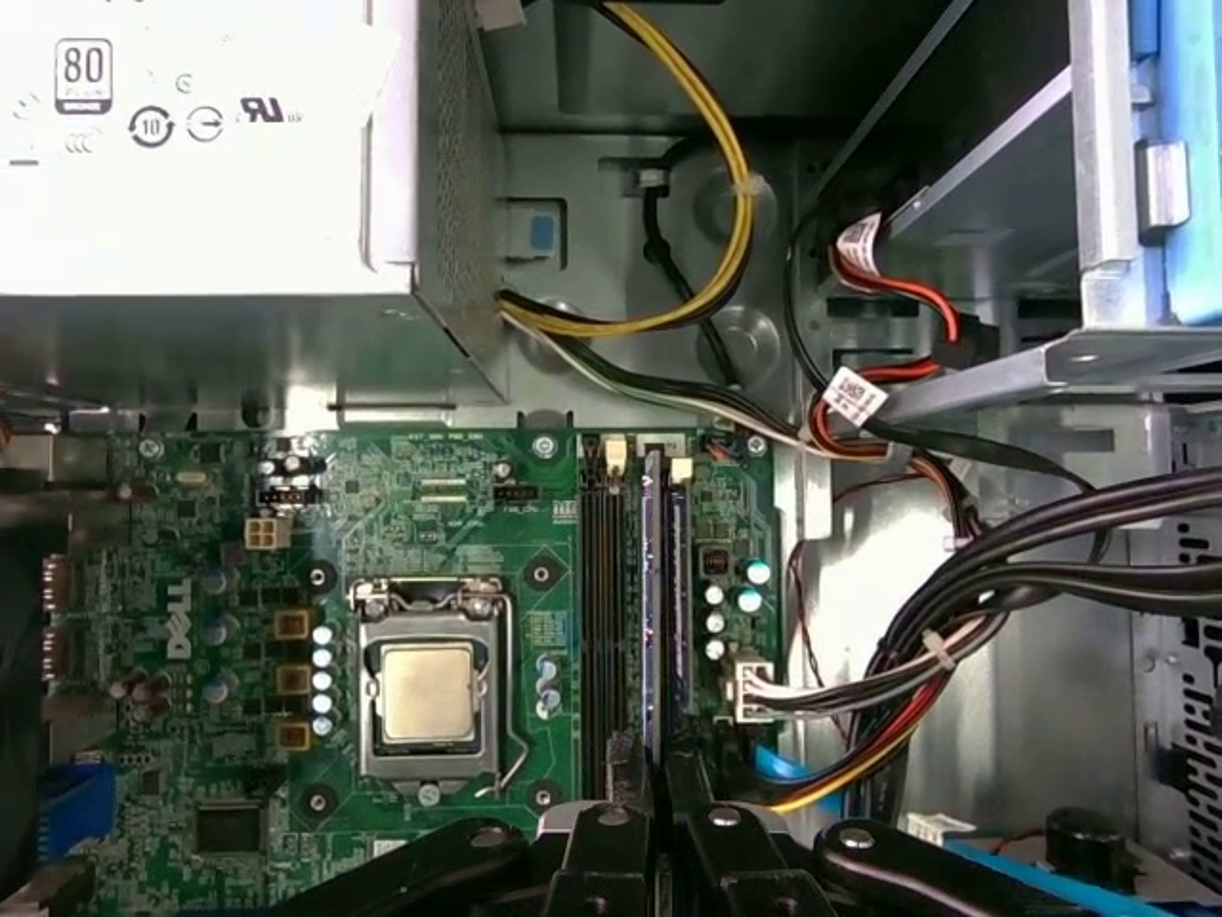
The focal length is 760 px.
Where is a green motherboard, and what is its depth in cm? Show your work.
Position in the image: (226, 612)
Endpoints: (68, 676), (723, 663)
Apparent size = √((723 − 68)² + (676 − 663)²) = 655 px
True size ≈ 21.7 cm
Distance = focal length × true size ÷ apparent size = 760 × 21.7 ÷ 655 = 25.2 cm
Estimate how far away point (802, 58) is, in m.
0.222
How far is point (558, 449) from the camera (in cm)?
25.9
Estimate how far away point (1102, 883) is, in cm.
23.6
